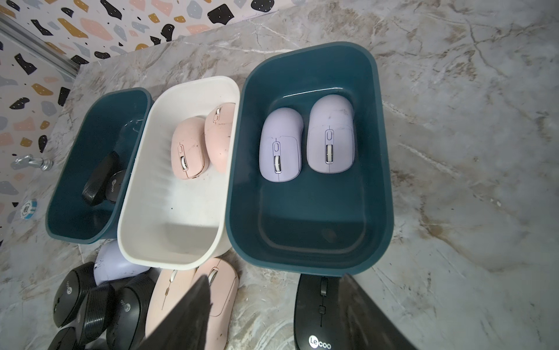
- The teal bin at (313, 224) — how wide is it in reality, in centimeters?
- 16.2 centimeters
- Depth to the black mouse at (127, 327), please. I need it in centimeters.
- 25.6 centimeters
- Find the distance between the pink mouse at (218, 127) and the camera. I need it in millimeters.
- 290 millimeters
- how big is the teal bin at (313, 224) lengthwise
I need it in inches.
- 9.6 inches
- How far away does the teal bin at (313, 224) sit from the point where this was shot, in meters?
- 0.243 meters
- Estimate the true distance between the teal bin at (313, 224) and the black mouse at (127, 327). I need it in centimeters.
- 27.5 centimeters
